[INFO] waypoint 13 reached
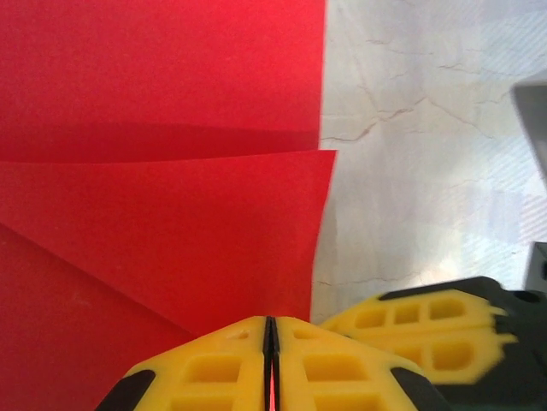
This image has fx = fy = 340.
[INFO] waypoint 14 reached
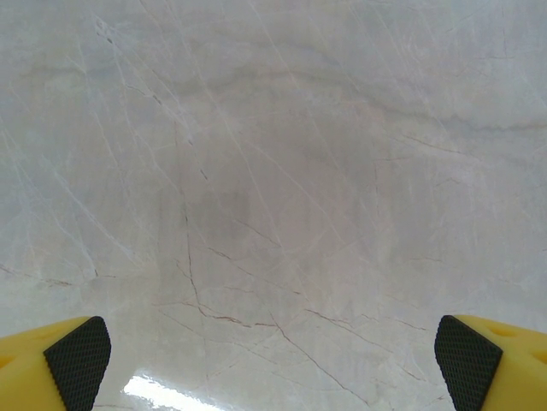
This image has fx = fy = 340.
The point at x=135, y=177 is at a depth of 14.6cm.
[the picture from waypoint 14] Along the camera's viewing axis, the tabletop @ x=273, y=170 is 15.5cm out.
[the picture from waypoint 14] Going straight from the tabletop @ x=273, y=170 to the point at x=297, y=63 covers 5.2cm.
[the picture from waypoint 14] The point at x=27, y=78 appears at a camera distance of 14.0cm.
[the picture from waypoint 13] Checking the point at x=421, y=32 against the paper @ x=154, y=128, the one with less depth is the paper @ x=154, y=128.
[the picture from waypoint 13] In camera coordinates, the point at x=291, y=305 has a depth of 10.9cm.
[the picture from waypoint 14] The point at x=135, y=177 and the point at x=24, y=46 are 7.1cm apart.
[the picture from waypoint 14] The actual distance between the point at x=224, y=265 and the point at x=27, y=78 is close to 11.5cm.
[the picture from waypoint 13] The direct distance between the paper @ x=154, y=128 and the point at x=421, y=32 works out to 11.9cm.
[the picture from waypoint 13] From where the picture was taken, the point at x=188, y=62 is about 7.6cm away.
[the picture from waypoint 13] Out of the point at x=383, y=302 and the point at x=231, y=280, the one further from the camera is the point at x=383, y=302.
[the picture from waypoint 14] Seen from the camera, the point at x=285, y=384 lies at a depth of 15.3cm.
